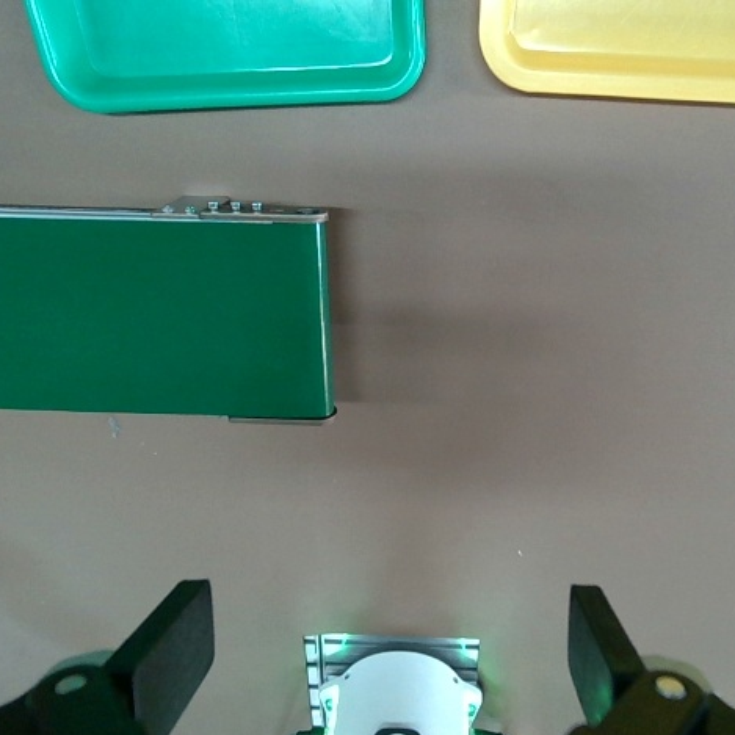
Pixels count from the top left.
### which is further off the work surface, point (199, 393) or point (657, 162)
point (199, 393)

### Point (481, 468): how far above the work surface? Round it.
approx. 0 cm

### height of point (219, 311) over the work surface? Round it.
approx. 7 cm

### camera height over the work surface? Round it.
approx. 47 cm

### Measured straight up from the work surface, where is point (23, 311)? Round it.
approx. 7 cm

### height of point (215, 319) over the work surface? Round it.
approx. 7 cm

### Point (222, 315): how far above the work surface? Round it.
approx. 7 cm

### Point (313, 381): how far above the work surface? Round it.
approx. 7 cm

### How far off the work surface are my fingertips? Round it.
approx. 35 cm

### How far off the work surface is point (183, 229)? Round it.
approx. 7 cm

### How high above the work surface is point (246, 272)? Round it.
approx. 7 cm

